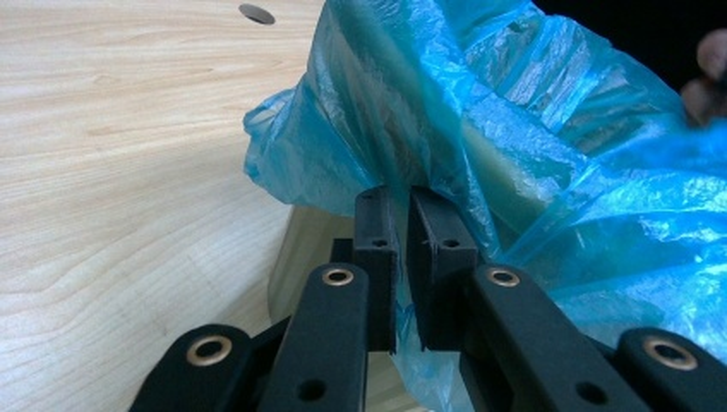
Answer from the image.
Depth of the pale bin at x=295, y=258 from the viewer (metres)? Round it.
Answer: 0.21 m.
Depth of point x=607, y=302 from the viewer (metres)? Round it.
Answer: 0.09 m.
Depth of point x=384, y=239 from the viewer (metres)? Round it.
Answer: 0.08 m.
